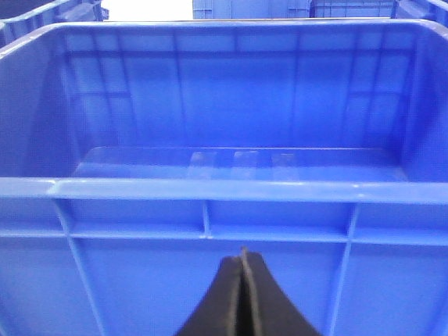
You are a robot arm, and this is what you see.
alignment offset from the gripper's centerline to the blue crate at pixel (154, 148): 0.114 m left, then 0.074 m down.
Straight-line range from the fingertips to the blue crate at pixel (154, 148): 0.424 m.
